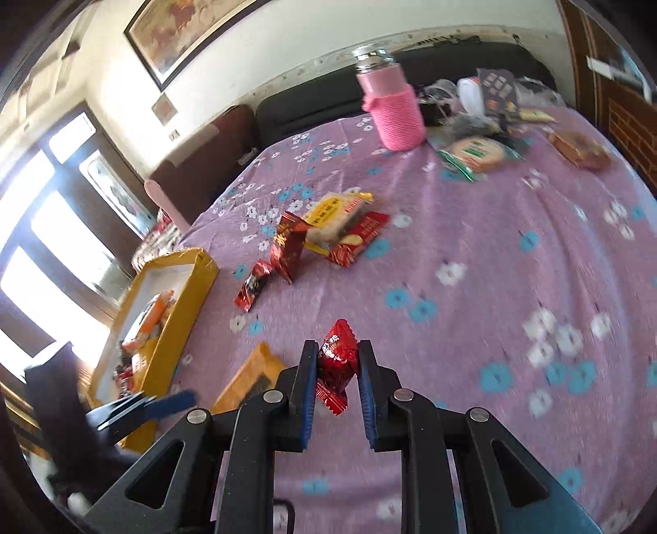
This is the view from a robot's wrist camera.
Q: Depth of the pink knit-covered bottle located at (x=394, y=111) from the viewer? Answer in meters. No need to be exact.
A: 0.31 meters.
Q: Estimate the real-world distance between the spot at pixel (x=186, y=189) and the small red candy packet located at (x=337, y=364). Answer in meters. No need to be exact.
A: 1.52 meters.
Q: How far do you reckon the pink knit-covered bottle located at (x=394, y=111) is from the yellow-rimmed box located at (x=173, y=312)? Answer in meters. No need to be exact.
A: 0.42 meters.
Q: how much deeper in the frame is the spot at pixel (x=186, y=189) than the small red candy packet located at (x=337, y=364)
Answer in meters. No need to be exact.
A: 1.11 meters.
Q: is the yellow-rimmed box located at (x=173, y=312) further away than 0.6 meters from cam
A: No.
